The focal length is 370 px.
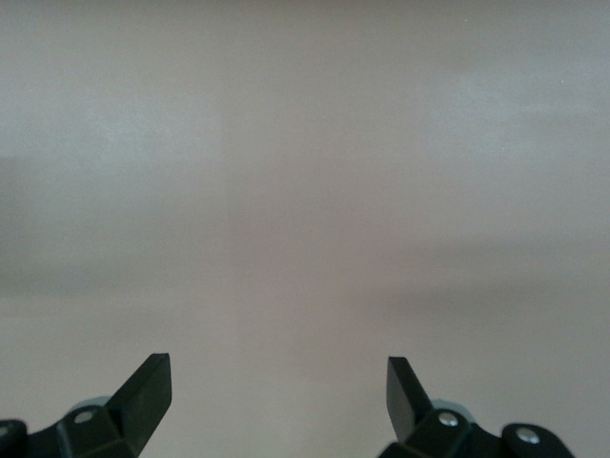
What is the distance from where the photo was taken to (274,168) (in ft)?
1.83

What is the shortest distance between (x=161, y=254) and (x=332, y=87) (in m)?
0.36

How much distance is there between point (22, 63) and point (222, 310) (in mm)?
467

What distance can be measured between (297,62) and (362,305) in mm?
383

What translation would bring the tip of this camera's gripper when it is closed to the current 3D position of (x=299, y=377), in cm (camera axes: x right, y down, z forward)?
(-0.2, 18.2, 44.3)

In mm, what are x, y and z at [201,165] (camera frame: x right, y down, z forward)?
(-160, -98, 556)

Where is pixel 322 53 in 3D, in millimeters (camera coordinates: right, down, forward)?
(22, -257, 534)

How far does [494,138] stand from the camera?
0.55 m

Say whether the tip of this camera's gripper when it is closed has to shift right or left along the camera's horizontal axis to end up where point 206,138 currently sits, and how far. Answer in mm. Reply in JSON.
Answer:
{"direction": "left", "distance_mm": 140}

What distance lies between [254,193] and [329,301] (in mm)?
206

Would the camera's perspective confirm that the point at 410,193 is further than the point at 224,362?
No

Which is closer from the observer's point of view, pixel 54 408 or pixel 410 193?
pixel 410 193

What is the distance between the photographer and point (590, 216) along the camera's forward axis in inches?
22.51

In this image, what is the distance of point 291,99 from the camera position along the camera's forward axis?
543 mm

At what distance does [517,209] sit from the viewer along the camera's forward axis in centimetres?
56.9

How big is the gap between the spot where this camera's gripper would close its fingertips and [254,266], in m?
0.42

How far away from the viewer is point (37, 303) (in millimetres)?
584

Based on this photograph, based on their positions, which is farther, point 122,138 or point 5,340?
point 5,340

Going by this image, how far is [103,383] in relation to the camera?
1.987ft

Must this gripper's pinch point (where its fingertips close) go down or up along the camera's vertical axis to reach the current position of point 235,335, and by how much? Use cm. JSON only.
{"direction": "down", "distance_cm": 11.0}

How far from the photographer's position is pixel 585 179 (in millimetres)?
564

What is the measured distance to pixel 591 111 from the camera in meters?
0.55

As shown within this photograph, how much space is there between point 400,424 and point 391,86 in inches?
20.02

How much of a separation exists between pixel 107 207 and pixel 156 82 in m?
0.20

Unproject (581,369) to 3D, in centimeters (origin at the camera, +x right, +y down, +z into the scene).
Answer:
(45.7, 23.2, 60.9)
